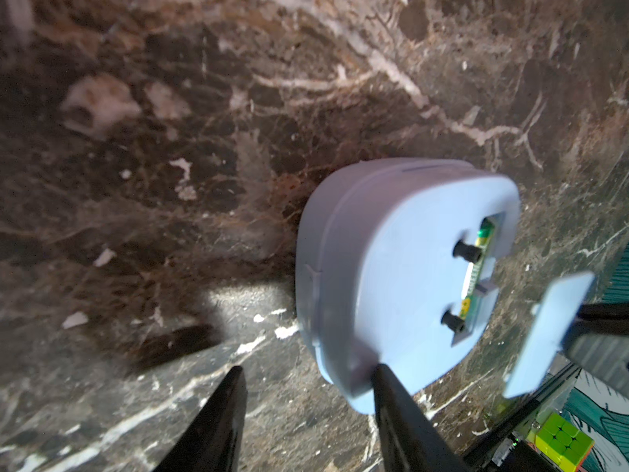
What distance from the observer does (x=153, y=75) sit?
0.07 meters

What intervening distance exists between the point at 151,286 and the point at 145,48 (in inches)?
2.56

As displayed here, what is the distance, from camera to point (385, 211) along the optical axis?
76 millimetres

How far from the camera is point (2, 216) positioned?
63mm

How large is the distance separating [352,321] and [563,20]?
20.3 centimetres

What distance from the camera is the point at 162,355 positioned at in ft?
0.31

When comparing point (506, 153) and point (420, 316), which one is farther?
point (506, 153)

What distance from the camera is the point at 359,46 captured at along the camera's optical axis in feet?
0.31

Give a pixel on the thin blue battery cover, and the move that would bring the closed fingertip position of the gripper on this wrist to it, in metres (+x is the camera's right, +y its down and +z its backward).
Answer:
(548, 330), offset (0.087, -0.016, -0.002)

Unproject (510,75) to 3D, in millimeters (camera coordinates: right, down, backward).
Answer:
(106, -81, -144)

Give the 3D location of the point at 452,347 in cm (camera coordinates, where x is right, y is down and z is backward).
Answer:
(6.2, 4.7, -12.2)

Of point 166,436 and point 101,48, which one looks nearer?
point 101,48

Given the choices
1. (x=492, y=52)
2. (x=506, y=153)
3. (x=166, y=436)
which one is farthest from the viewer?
(x=506, y=153)

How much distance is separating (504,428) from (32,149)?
523 mm

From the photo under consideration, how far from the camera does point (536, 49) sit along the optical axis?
14.9cm

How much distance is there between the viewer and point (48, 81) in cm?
5.9

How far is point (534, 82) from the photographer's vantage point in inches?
6.19

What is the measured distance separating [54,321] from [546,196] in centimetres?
30.2
